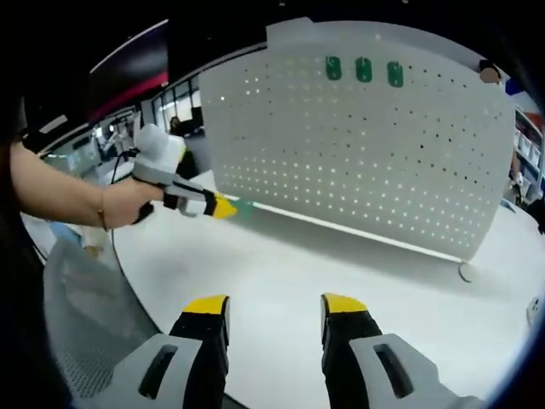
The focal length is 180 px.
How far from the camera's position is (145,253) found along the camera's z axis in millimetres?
334

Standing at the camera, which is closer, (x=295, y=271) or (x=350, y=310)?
(x=350, y=310)

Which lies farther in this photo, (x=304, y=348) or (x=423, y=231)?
(x=423, y=231)

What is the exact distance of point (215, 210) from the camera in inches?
10.91

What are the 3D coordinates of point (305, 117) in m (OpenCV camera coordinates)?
(0.059, -0.157, 0.299)

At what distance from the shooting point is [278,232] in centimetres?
38.0

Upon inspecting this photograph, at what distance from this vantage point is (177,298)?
9.48 inches

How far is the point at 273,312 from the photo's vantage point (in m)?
0.223

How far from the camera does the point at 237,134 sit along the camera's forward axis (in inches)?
15.68

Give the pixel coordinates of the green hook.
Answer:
(243, 205)

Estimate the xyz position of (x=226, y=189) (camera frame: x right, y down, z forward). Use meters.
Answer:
(-0.132, -0.045, 0.513)

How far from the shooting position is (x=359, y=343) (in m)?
0.049

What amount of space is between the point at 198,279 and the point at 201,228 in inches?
6.03

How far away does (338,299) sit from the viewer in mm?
89

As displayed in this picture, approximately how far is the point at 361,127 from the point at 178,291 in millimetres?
410

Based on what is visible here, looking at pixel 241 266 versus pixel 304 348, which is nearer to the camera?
pixel 304 348

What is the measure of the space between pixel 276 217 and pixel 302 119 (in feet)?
0.751

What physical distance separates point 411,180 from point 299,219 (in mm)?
257
